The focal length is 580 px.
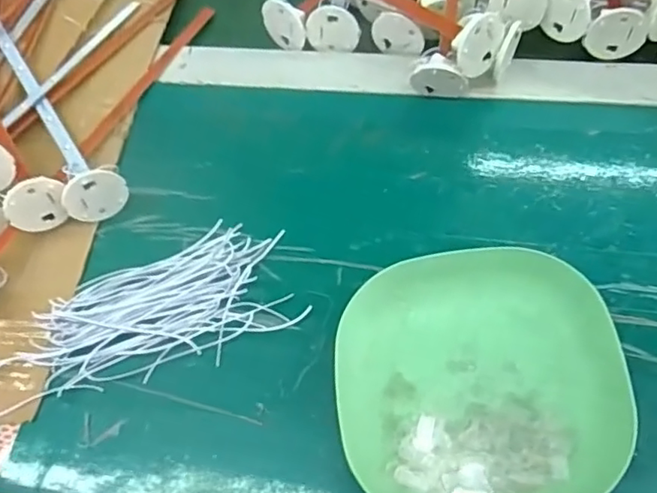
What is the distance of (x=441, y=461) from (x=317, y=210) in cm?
17.9

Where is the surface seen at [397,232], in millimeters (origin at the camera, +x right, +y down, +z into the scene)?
(45, -7, 367)

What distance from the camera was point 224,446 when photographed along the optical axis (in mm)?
317

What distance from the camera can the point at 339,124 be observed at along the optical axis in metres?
0.418

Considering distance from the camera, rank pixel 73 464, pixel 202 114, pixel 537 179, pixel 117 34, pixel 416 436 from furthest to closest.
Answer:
1. pixel 117 34
2. pixel 202 114
3. pixel 537 179
4. pixel 73 464
5. pixel 416 436

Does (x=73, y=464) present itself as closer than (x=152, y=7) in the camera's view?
Yes

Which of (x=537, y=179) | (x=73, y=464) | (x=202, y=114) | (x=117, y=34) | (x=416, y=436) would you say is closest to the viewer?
(x=416, y=436)

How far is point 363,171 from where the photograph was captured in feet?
1.293

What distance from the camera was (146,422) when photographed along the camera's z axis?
1.089ft

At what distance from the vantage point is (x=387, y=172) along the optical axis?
0.389 metres

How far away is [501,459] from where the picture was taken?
0.278 m

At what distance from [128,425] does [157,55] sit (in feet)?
0.967

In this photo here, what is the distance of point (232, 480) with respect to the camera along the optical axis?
0.305 metres

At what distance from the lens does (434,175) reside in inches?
14.99

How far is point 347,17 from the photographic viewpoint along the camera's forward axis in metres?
0.448

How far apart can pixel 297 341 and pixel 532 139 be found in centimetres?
20.5

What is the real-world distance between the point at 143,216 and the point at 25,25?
229mm

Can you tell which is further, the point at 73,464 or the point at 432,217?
the point at 432,217

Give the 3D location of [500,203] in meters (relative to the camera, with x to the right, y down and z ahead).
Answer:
(0.110, -0.026, 0.364)

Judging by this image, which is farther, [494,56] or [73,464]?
[494,56]

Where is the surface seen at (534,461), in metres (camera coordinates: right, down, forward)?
(0.104, 0.108, 0.273)

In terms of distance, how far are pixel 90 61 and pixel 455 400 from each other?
37.9cm

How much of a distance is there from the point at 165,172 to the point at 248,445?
0.201 m
